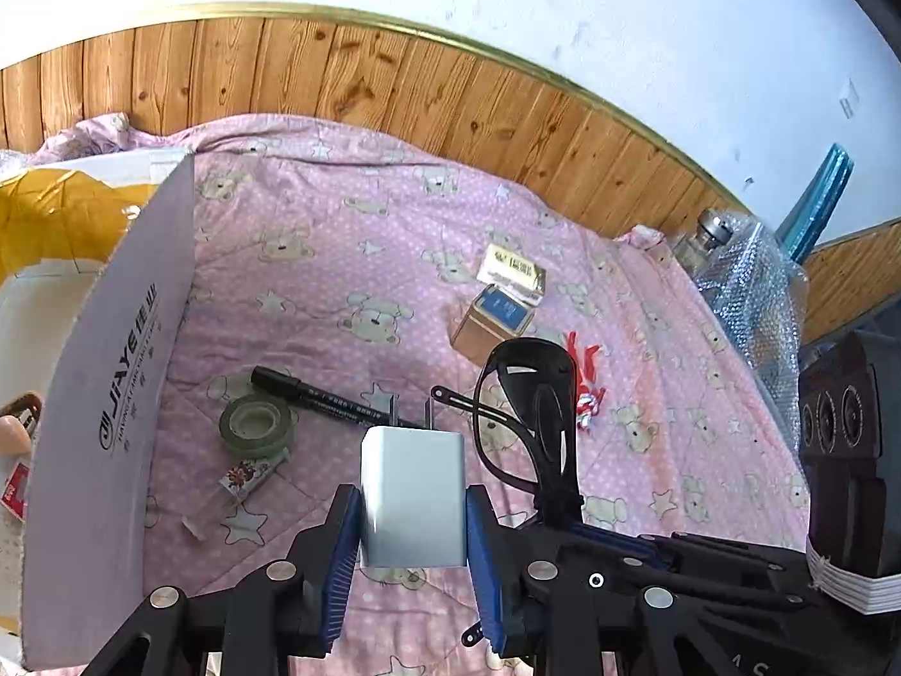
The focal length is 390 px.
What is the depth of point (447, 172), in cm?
47.6
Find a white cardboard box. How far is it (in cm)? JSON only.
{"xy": [84, 333], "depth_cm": 11.8}
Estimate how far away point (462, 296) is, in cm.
38.4
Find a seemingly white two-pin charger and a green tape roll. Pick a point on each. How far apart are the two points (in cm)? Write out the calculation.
Seemingly white two-pin charger: at (412, 469), depth ≈ 11.3 cm
Green tape roll: at (255, 426), depth ≈ 23.9 cm
Difference in the image plane ≈ 10.0 cm
Depth difference = 23.9 - 11.3 = 12.6 cm
Distance = sqrt(difference in the image plane^2 + depth difference^2) = sqrt(10.0^2 + 12.6^2) = 16.1 cm
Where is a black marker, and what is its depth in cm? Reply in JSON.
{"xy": [283, 385], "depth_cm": 25.9}
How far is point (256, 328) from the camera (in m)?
0.29
